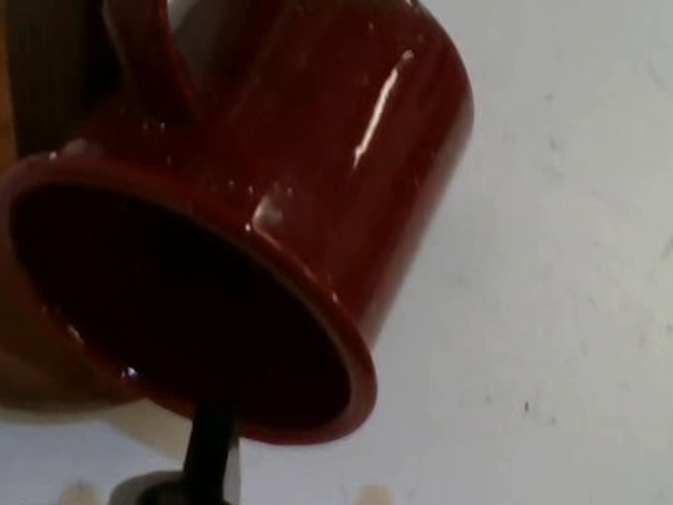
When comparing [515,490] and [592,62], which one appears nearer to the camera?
[515,490]

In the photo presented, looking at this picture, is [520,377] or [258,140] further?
[520,377]

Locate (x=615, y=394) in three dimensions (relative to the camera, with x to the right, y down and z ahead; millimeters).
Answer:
(94, 48, 350)

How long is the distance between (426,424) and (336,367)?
10.5cm

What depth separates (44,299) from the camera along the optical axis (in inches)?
9.94

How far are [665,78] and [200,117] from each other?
0.27 m

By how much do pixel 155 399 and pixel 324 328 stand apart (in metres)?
0.08

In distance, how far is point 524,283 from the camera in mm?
359

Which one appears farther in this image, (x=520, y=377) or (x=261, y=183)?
(x=520, y=377)

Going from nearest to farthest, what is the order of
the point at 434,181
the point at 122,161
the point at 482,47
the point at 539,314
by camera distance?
the point at 122,161
the point at 434,181
the point at 539,314
the point at 482,47

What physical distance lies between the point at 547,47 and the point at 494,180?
0.225 feet

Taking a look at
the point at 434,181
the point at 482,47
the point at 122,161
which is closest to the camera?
the point at 122,161

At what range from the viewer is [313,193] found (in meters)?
0.21

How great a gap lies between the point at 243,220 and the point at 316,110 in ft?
0.12

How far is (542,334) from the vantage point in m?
0.35

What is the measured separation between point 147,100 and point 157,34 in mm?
17

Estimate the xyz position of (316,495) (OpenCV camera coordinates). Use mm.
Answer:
(-6, 75, 310)

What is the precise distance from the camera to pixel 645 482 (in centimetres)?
34.0

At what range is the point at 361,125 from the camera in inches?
8.70

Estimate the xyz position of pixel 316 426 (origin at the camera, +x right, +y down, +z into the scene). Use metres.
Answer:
(-0.005, 0.041, 0.240)

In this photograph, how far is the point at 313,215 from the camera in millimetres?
204

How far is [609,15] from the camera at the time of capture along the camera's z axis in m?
0.42

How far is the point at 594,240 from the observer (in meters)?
0.37
